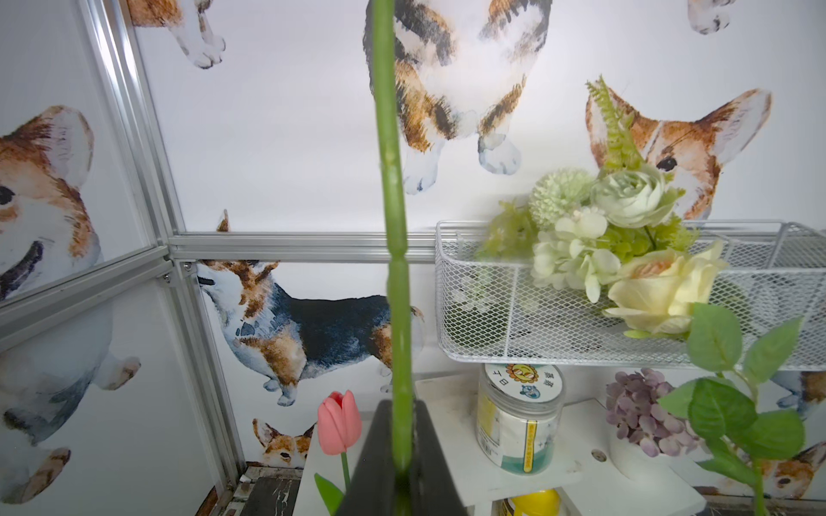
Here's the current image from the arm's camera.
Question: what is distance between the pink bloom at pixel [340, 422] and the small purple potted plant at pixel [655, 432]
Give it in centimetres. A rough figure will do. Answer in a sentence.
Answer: Measured point to point, the pink bloom at pixel [340, 422] and the small purple potted plant at pixel [655, 432] are 34 cm apart.

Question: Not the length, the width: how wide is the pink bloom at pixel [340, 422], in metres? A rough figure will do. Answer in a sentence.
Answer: The real width of the pink bloom at pixel [340, 422] is roughly 0.04 m.

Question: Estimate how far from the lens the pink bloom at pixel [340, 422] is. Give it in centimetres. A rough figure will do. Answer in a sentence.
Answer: The estimated depth of the pink bloom at pixel [340, 422] from the camera is 24 cm.

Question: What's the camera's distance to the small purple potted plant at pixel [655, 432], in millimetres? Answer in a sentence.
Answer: The depth of the small purple potted plant at pixel [655, 432] is 317 mm.

